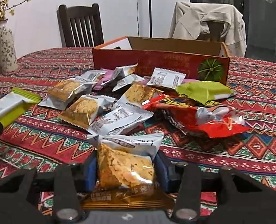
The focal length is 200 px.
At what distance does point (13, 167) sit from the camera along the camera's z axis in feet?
0.691

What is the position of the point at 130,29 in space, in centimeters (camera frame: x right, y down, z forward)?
(-7.0, -75.6, 174.7)

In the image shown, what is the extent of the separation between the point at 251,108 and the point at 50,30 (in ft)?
3.198

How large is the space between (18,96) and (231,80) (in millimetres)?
453

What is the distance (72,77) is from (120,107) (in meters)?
0.255

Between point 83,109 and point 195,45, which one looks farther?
point 195,45

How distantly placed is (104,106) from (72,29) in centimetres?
92.5

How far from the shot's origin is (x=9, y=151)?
236 millimetres

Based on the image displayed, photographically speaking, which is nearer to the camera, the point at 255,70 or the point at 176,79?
the point at 176,79

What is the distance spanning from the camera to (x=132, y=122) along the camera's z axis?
0.279m

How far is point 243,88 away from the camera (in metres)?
0.415

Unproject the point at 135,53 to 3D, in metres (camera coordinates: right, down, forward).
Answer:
(-0.006, -0.135, 0.450)

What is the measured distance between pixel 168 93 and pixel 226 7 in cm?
116.7

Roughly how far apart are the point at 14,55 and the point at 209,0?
1.954 meters

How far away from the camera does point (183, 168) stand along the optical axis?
95 mm

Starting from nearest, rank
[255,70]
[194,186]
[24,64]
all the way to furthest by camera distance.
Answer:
1. [194,186]
2. [255,70]
3. [24,64]

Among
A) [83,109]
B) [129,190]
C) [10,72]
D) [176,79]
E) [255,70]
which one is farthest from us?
[10,72]

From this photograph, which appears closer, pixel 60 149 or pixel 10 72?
pixel 60 149

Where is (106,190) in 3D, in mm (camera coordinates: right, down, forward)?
(-17, 45, 109)

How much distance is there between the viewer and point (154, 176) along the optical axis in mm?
114

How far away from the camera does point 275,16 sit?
1800 mm

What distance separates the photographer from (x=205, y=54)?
0.602 meters

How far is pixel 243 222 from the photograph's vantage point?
0.159 ft
